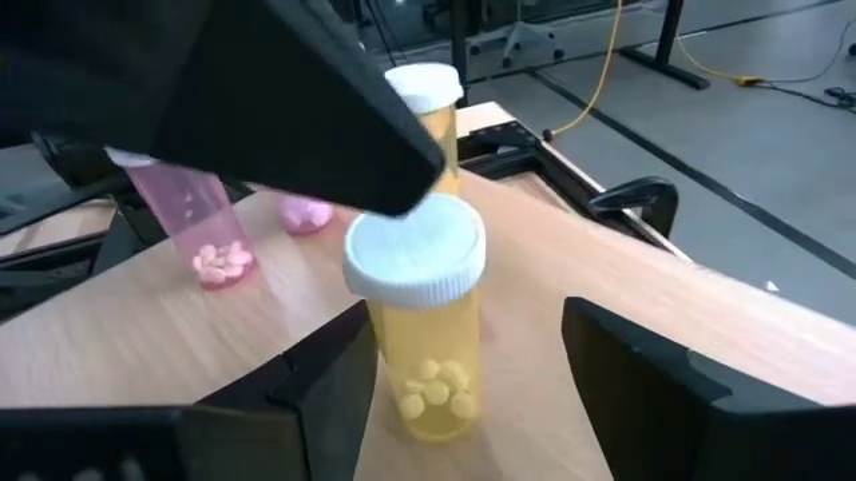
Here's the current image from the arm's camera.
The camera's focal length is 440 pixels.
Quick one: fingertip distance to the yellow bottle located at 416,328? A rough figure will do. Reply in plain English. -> Measured from the fingertips, the yellow bottle located at 416,328 is 1 in away.
